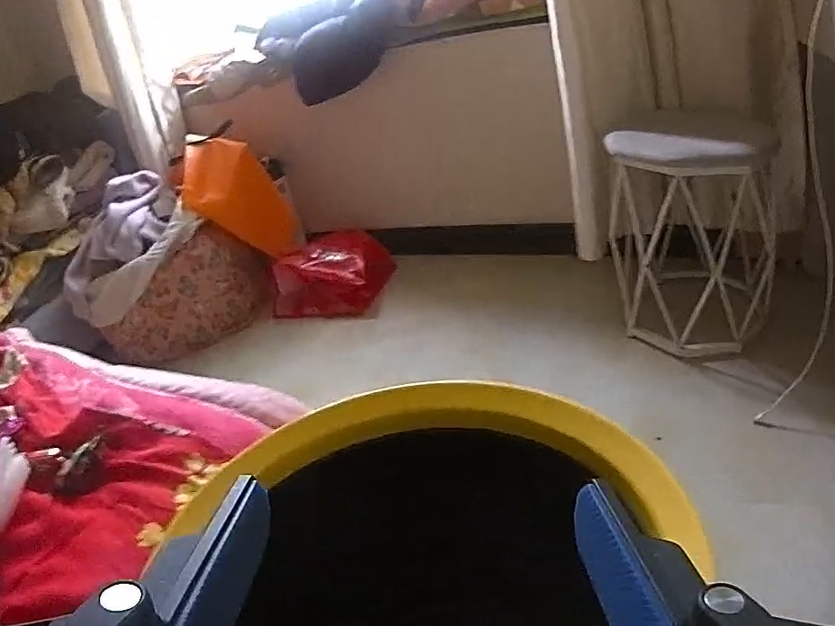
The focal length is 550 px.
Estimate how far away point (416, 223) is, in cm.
166.2
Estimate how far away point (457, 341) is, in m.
1.311
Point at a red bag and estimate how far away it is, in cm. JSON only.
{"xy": [338, 272], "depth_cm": 152.8}
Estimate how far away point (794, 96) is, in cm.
89.1
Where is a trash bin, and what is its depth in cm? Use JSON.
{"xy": [418, 504], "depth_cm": 34.3}
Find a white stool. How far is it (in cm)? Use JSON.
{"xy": [678, 147], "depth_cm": 82.9}
